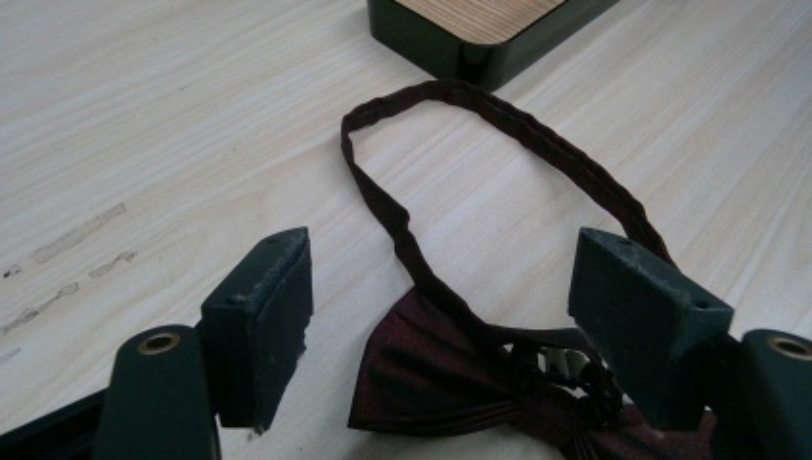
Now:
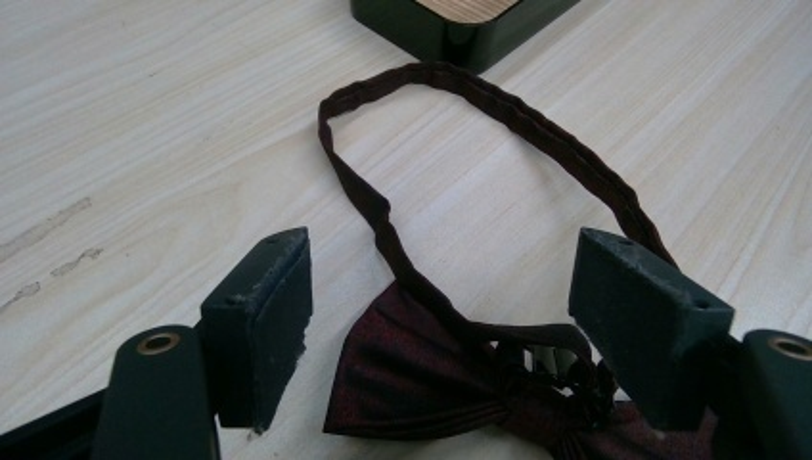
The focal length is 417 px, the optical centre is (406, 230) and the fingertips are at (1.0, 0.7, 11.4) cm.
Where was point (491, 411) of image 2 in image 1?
[506, 410]
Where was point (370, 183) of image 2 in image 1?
[389, 193]
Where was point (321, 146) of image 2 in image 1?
[343, 157]
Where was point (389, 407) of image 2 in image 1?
[410, 404]
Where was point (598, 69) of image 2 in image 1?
[607, 88]
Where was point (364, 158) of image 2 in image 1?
[384, 169]
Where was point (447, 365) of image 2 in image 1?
[464, 365]
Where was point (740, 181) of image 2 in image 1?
[743, 197]
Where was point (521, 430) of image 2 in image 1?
[534, 429]
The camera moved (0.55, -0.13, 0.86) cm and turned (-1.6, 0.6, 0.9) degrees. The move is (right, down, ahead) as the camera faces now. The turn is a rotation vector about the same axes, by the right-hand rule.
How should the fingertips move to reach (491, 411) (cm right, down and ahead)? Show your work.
Match in image 1: (506, 410)
Lens distortion: small
Corrected for the turn = (506, 410) rotated by (1.6, -0.6, -0.9) degrees = (503, 394)
Shift in y = 394 - 411 = -17 px
Pixels from centre = 394 - 230 = 164 px
Depth = (focal length * move down - pixels from centre * move ahead) / shift = (417 * (-0.13) - 164 * 0.86) / (-17) = (-54.21 - 141.04) / (-17) = -195.25 / (-17) = 11.5 cm
Right of the camera = (x - centre x) * depth / focal length = (491 - 406) * 11.5 / 417 = 2.3 cm
Down from the camera = (y - centre y) * depth / focal length = (411 - 230) * 11.5 / 417 = 5.0 cm
Offset = (right, down, depth) - fingertips = (2.3, 5.0, 11.5) - (1.0, 0.7, 11.4) = (1.3, 4.3, 0.1) cm
Between the fingers? no
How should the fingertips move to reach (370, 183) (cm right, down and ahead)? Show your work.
Match in image 1: (389, 193)
Lens distortion: small
Corrected for the turn = (389, 193) rotated by (1.6, -0.6, -0.9) degrees = (384, 182)
Shift in x = 384 - 370 = 14 px
Pixels from centre = 384 - 406 = -22 px
Depth = (focal length * move right - pixels from centre * move ahead) / shift = (417 * 0.55 - (-22) * 0.86) / 14 = (229.35 - (-18.92)) / 14 = 248.27 / 14 = 17.7 cm
Right of the camera = (x - centre x) * depth / focal length = (370 - 406) * 17.7 / 417 = -1.5 cm
Down from the camera = (y - centre y) * depth / focal length = (183 - 230) * 17.7 / 417 = -2.0 cm
Offset = (right, down, depth) - fingertips = (-1.5, -2.0, 17.7) - (1.0, 0.7, 11.4) = (-2.5, -2.7, 6.3) cm
Between the fingers? no
